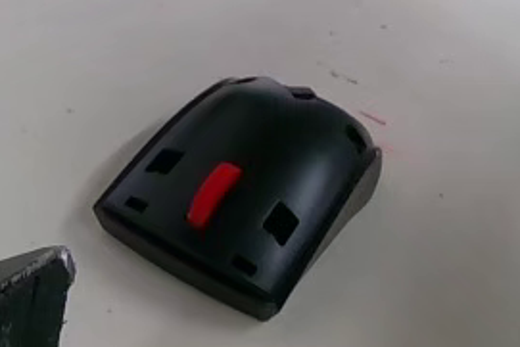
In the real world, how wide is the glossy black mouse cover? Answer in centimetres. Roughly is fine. Roughly 6 cm.
